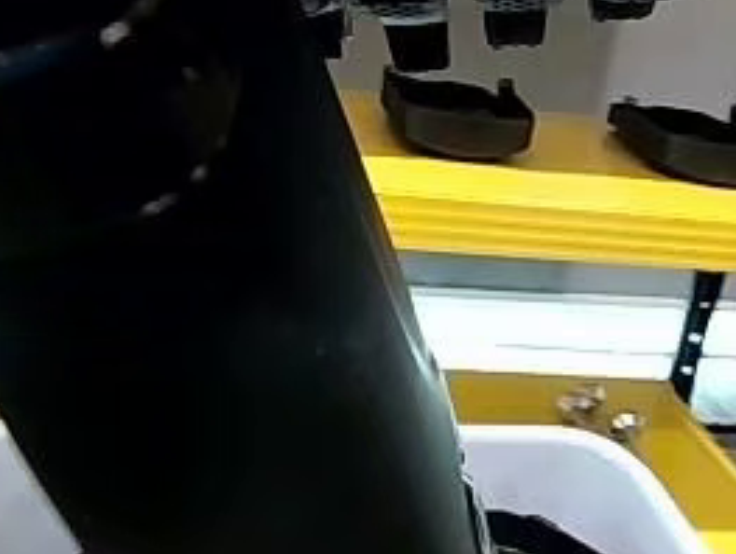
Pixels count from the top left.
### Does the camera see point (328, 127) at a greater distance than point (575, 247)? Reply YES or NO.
NO

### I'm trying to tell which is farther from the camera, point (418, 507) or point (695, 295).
point (695, 295)

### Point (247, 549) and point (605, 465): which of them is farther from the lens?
point (605, 465)

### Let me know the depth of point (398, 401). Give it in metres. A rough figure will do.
0.07

